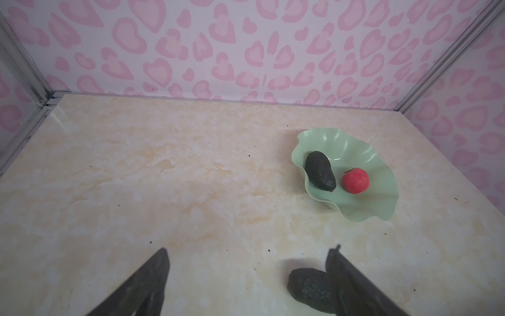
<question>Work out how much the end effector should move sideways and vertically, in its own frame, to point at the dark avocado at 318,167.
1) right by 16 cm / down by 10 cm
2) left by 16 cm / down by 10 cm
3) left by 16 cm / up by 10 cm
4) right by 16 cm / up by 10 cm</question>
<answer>1</answer>
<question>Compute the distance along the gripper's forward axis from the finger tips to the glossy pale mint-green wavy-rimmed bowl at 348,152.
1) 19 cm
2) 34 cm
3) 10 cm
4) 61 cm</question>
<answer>2</answer>
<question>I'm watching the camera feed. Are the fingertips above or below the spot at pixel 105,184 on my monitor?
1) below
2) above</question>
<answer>1</answer>
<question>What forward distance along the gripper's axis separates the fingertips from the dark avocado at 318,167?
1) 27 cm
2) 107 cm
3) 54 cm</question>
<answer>1</answer>
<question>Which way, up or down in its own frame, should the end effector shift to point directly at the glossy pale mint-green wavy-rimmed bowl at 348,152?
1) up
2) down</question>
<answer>2</answer>
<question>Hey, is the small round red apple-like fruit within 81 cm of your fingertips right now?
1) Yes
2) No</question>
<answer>1</answer>
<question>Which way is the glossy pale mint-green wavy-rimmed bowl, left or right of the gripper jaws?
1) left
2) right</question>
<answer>2</answer>
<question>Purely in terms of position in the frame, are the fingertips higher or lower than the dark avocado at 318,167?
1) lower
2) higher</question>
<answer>1</answer>
